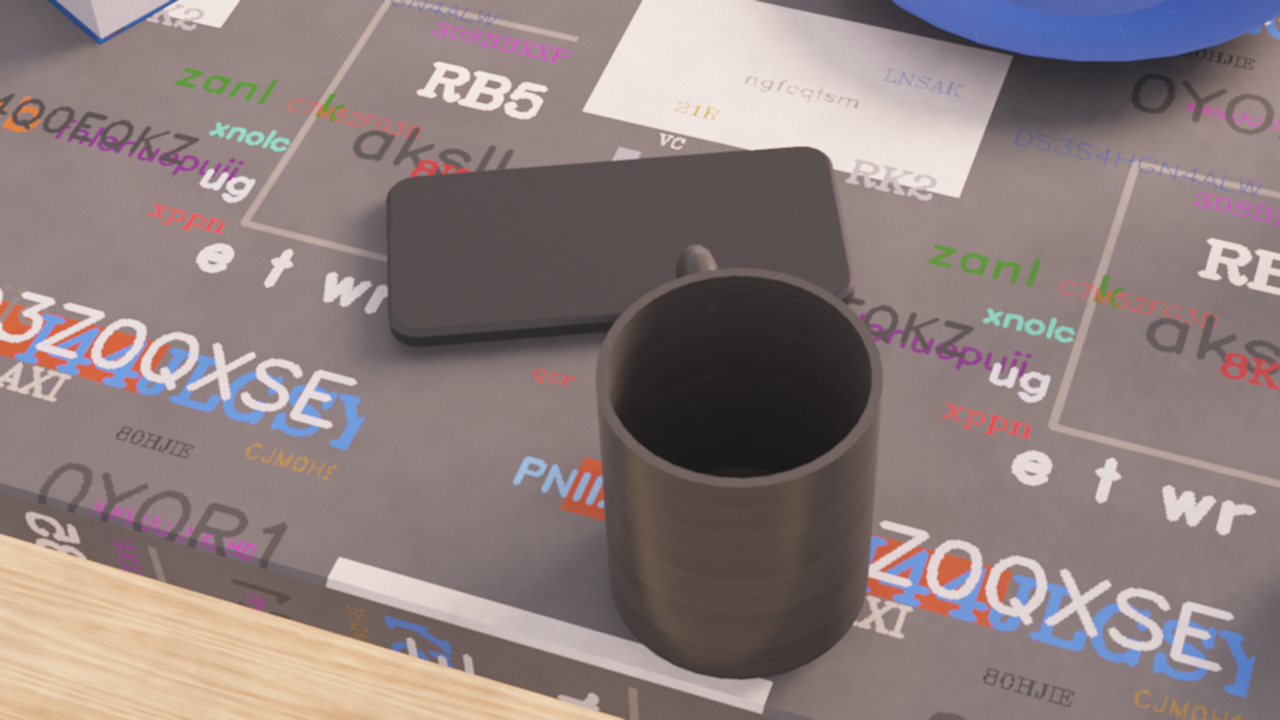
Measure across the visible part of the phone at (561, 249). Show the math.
Real size: about 15.6 cm
Opposite edges: (387, 263), (844, 227)
Apparent size = sqrt((844 - 387)^2 + (263 - 227)^2) = 458 px
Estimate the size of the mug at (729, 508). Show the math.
Real size: about 12.1 cm
Opposite edges: (717, 677), (747, 269)
Apparent size = sqrt((747 - 717)^2 + (677 - 269)^2) = 409 px
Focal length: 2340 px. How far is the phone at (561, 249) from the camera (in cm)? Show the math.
Distance from the camera = focal length * real size / apparent size = 2340 * 15.6 / 458 = 79.7 cm
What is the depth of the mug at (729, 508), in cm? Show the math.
Distance from the camera = focal length * real size / apparent size = 2340 * 12.1 / 409 = 69.2 cm
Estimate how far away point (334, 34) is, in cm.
88.5
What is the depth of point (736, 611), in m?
0.665
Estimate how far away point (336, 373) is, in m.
0.775
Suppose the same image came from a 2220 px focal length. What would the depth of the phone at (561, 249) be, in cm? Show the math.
Distance from the camera = focal length * real size / apparent size = 2220 * 15.6 / 458 = 75.6 cm
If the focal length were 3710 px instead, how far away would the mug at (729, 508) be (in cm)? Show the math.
Distance from the camera = focal length * real size / apparent size = 3710 * 12.1 / 409 = 109.8 cm
